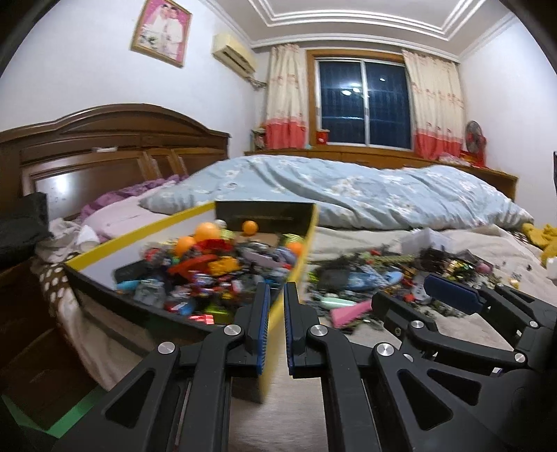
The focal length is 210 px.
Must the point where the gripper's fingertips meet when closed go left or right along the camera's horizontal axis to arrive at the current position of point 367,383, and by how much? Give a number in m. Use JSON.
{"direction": "right", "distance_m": 0.034}

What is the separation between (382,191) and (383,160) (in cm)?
194.2

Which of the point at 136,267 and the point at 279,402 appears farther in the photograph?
the point at 136,267

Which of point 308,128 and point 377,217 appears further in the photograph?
point 308,128

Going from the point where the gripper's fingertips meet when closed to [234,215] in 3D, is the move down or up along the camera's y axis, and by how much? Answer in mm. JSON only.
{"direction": "up", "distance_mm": 91}

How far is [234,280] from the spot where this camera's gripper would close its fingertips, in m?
0.122

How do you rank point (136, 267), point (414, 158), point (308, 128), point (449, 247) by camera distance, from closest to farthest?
point (136, 267) < point (449, 247) < point (414, 158) < point (308, 128)

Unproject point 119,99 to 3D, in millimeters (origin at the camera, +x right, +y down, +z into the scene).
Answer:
(-925, -782, 797)

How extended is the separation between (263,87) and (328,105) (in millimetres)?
964

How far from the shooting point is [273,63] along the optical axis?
226.9 cm

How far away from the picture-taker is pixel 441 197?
646 mm

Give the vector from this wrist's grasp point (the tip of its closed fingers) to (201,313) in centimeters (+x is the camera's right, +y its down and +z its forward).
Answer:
(-8.5, 5.4, 8.6)

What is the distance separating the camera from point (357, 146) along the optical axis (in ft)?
8.344

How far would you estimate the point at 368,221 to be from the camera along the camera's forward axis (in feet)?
2.041

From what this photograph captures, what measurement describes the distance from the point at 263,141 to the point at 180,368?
2.877 meters

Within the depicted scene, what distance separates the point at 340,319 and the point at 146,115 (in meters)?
1.439

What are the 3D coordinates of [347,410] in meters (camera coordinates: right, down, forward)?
(0.019, 0.049, 0.042)

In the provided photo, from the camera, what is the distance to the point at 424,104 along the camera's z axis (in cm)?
195.8

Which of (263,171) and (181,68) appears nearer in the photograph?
(263,171)

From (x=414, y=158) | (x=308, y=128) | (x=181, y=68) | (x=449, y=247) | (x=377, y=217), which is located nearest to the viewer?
(x=449, y=247)

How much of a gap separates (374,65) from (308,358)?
3.504 meters

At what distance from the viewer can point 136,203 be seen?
76.2cm

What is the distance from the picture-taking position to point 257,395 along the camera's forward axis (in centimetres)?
14.5

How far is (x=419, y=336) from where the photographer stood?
0.239 feet

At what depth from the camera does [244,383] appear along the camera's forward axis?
13.9cm

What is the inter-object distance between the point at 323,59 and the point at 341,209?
117.59 inches

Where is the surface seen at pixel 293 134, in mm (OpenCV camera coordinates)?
(191, -1223, 2430)
